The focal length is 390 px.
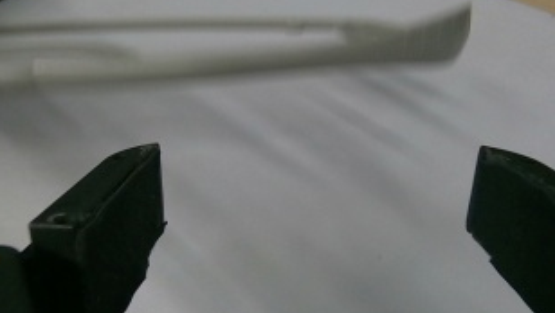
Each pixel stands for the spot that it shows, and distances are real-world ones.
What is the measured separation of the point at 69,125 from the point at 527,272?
0.274 meters

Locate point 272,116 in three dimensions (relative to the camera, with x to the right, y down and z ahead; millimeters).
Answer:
(-3, -27, 262)

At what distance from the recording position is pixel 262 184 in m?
0.236

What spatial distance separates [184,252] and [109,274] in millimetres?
151

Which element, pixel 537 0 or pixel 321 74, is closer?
pixel 321 74

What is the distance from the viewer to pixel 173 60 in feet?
0.967

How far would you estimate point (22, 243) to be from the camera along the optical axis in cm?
22.5

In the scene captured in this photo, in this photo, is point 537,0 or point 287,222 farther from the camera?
point 537,0

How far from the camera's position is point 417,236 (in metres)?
0.214

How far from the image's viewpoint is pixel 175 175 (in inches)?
9.55

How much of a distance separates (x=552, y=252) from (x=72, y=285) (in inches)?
3.31

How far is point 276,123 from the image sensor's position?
0.851 ft

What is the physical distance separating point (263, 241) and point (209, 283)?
0.035m

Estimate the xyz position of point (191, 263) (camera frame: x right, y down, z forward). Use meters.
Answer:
(-0.046, 0.057, 0.214)

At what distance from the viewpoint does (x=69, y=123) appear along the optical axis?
0.882ft

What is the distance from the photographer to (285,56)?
0.940 ft

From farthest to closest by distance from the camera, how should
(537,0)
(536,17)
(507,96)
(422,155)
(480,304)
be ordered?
(537,0), (536,17), (507,96), (422,155), (480,304)

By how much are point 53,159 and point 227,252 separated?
0.135 metres

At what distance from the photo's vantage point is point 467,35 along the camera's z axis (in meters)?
0.287

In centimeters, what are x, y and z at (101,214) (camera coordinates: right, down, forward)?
(-3.0, 1.0, 6.7)

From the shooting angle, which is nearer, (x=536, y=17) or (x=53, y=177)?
(x=53, y=177)

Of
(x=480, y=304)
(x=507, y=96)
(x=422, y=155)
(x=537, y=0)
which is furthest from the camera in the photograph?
(x=537, y=0)

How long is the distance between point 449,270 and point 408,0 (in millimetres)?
221
